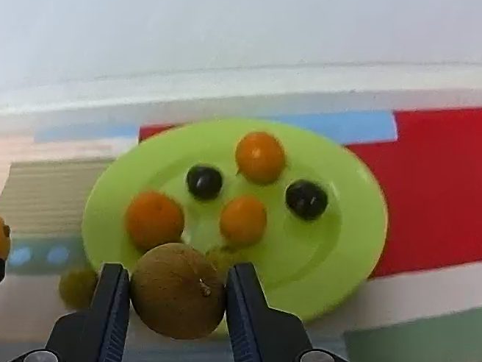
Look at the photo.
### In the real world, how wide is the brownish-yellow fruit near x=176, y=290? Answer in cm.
Approximately 2.7 cm.

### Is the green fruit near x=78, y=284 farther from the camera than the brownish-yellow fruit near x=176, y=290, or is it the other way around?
The green fruit is further.

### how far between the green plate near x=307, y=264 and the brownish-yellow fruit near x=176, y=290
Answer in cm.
Best guess: 19.9 cm.

